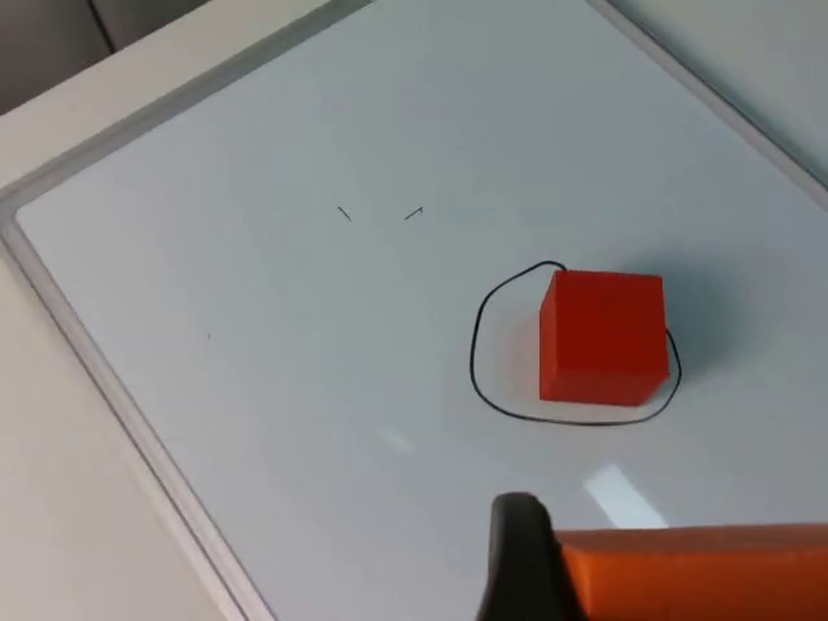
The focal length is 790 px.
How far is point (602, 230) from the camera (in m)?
0.44
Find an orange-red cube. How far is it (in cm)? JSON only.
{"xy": [699, 569], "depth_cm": 8.9}
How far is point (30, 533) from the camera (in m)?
0.38
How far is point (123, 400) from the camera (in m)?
0.40
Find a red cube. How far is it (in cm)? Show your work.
Position in the image: (602, 337)
Opposite edges: (600, 404), (607, 272)
Apparent size = √((607 − 600)² + (404 − 272)²) = 132 px
Physical size ≈ 6.5 cm
Distance = focal length × physical size / apparent size = 790 × 6.5 / 132 = 38.9 cm
